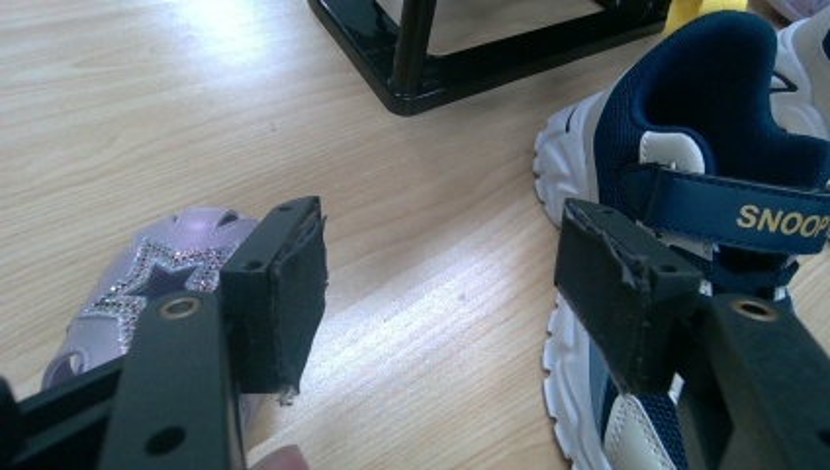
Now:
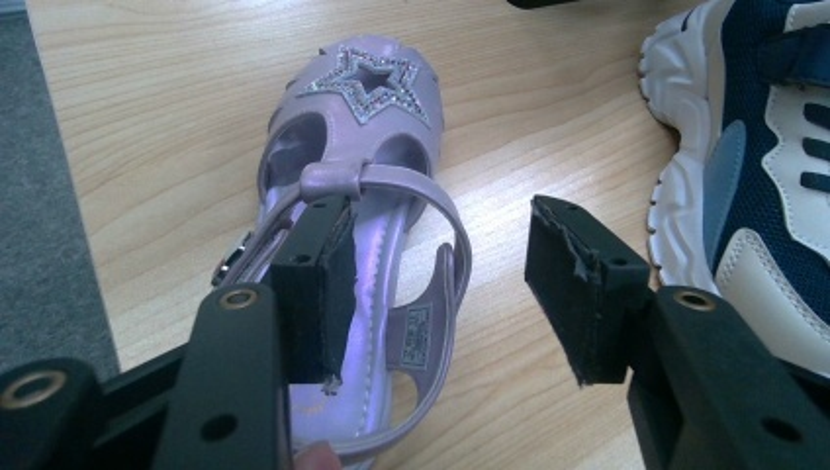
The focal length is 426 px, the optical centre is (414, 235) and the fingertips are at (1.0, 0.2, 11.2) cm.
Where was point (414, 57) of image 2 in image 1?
[232, 237]
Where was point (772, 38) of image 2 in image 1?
[631, 166]
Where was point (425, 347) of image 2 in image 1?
out of view
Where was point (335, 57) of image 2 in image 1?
[134, 257]
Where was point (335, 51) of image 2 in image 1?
[138, 246]
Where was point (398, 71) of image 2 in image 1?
[202, 268]
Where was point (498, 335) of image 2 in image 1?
out of view
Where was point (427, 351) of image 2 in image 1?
out of view
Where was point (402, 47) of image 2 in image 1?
[225, 221]
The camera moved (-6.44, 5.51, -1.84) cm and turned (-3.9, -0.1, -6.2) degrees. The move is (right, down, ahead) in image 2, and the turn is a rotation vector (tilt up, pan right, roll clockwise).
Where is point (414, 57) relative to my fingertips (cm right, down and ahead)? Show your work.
Same point in image 1: (232, 237)
Lens distortion: small
Without the rotation = (232, 237) rotated by (3.9, 0.1, 6.2) degrees = (235, 188)
Disparity in x = 235 - 414 = -179 px
Pixels from centre = 235 - 414 = -179 px
Depth = (focal length * move right - pixels from centre * move ahead) / disparity = (426 * (-6.44) - (-179) * (-1.84)) / (-179) = (-2743.44 - 329.36) / (-179) = -3072.8 / (-179) = 17.2 cm
Right of the camera = (x - centre x) * depth / focal length = (414 - 414) * 17.2 / 426 = 0.0 cm
Down from the camera = (y - centre y) * depth / focal length = (57 - 235) * 17.2 / 426 = -7.2 cm
From the fingertips = (right, down, depth) - fingertips = (0.0, -7.2, 17.2) - (1.0, 0.2, 11.2) = (-1.0, -7.4, 6.0) cm
Between the fingers? no
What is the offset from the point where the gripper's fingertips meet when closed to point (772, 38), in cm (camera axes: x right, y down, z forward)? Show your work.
Same point in image 1: (631, 166)
Lens distortion: small
Without the rotation = (631, 166) rotated by (3.9, 0.1, 6.2) degrees = (642, 160)
Disparity in x = 642 - 772 = -130 px
Pixels from centre = 642 - 414 = 228 px
Depth = (focal length * move right - pixels from centre * move ahead) / disparity = (426 * (-6.44) - 228 * (-1.84)) / (-130) = (-2743.44 - (-419.52)) / (-130) = -2323.92 / (-130) = 17.9 cm
Right of the camera ~ 15.2 cm
Down from the camera ~ -8.3 cm
From the fingertips = (right, down, depth) - fingertips = (15.2, -8.3, 17.9) - (1.0, 0.2, 11.2) = (14.2, -8.5, 6.7) cm
Between the fingers? no
